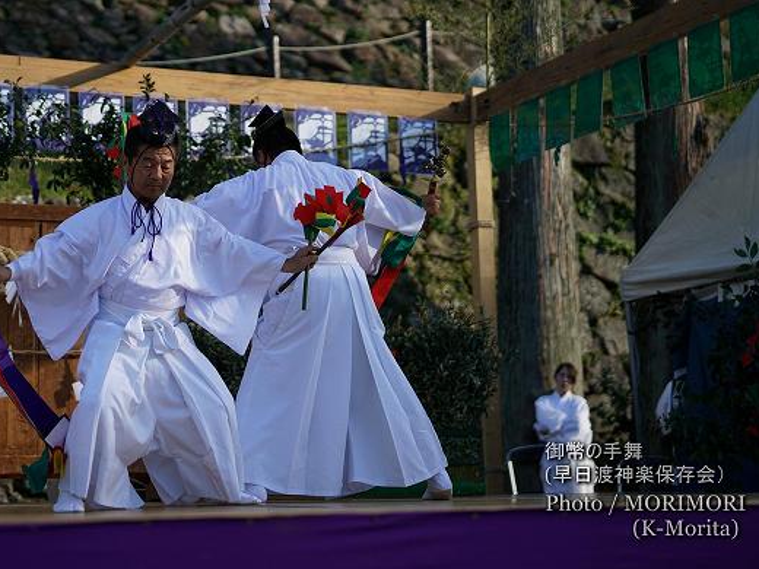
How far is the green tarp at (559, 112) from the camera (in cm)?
819.5
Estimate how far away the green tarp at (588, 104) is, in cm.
792.6
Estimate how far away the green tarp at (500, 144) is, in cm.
875.8
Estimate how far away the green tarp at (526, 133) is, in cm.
847.7
